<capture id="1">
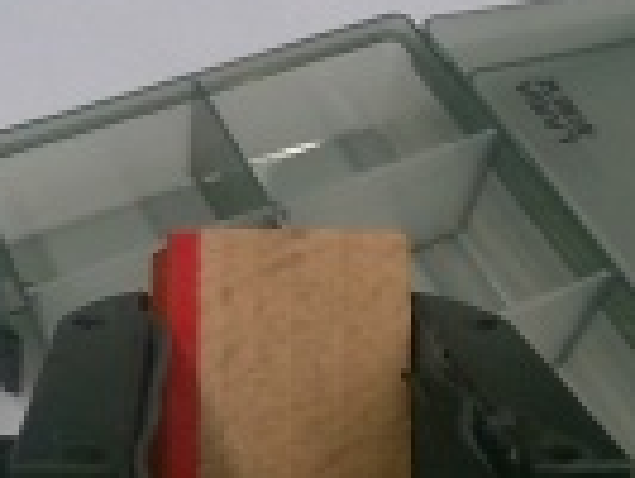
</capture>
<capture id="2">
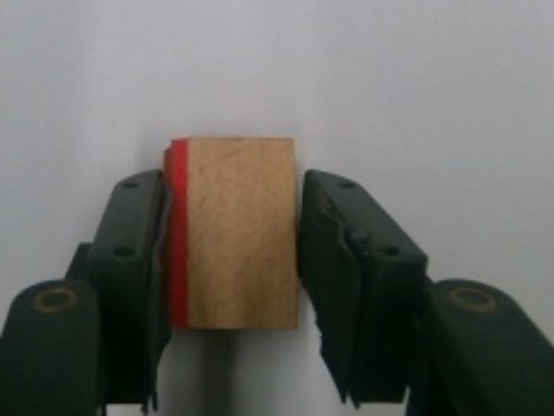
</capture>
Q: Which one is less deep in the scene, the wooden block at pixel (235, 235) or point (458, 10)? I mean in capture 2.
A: It looks like the wooden block at pixel (235, 235) is nearer.
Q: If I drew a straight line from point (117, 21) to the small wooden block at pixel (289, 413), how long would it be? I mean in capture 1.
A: ~0.281 m
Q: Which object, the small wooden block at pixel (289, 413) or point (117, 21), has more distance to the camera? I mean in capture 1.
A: Point (117, 21), by depth.
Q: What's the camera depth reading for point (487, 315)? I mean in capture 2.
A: Looks like 0.068 m.
